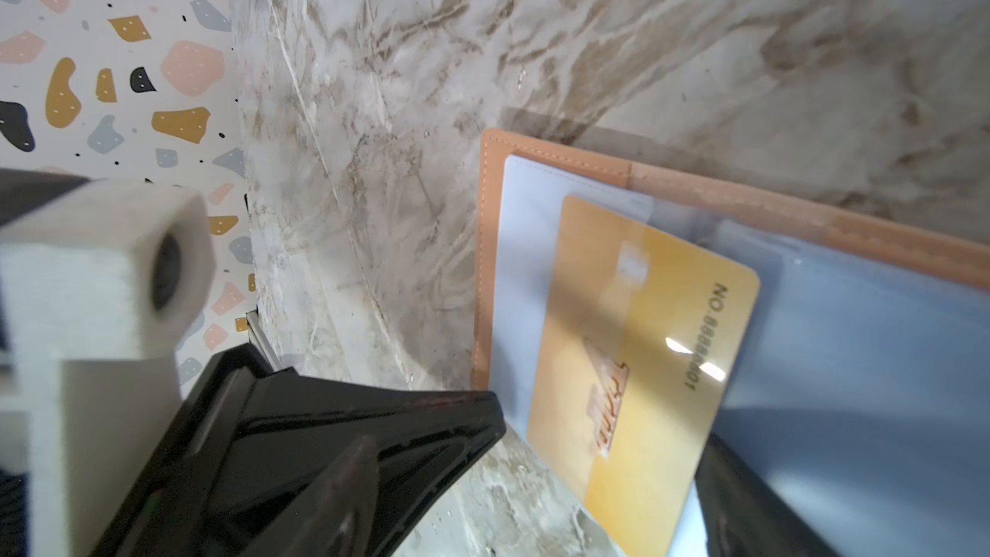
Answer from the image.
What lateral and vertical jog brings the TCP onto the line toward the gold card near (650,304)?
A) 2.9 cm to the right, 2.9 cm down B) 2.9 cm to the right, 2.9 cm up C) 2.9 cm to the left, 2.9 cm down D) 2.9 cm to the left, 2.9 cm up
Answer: B
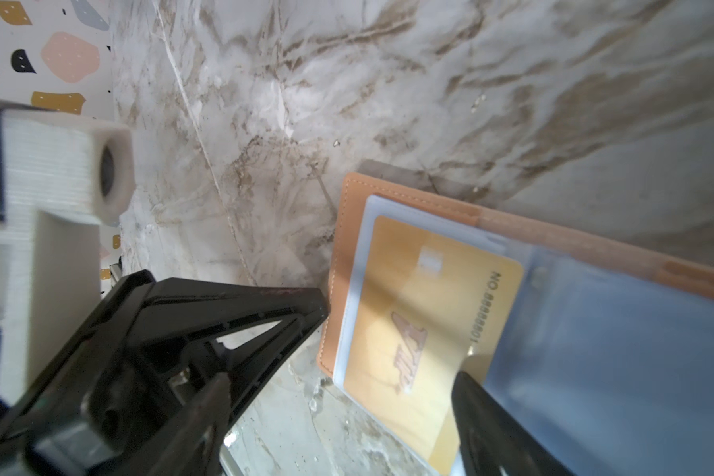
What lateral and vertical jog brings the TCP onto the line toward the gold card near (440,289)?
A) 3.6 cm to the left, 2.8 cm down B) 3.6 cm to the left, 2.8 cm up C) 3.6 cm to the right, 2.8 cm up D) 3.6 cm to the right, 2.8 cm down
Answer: C
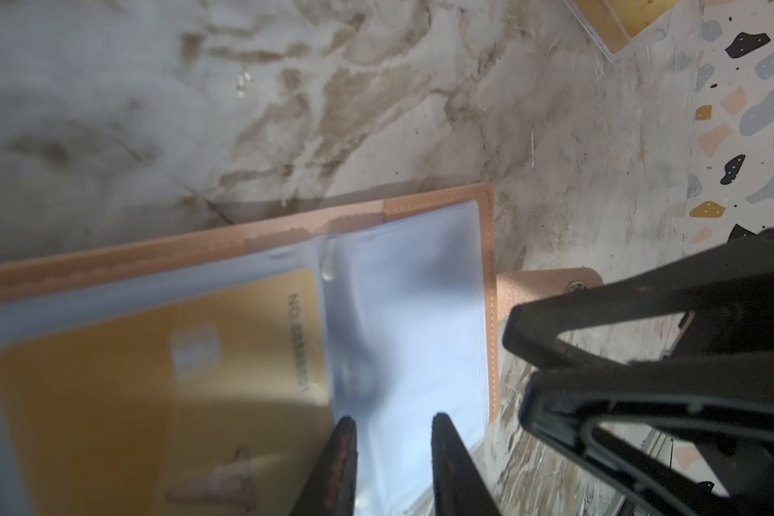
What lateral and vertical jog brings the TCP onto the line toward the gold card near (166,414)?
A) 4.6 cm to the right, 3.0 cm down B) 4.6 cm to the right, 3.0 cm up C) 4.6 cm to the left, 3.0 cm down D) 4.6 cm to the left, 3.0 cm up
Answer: D
